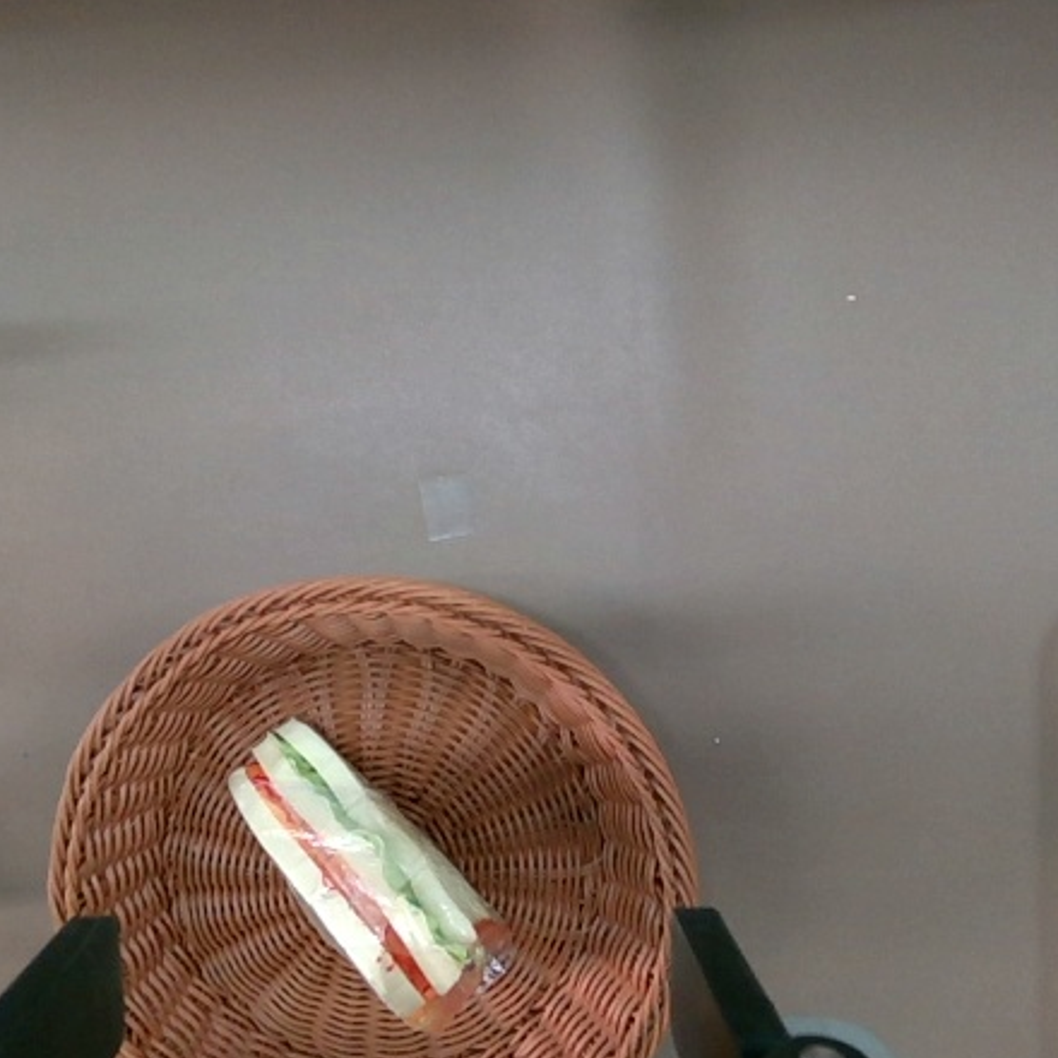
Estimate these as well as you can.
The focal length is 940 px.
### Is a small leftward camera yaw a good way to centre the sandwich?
Yes.

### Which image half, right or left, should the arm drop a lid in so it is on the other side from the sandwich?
Right.

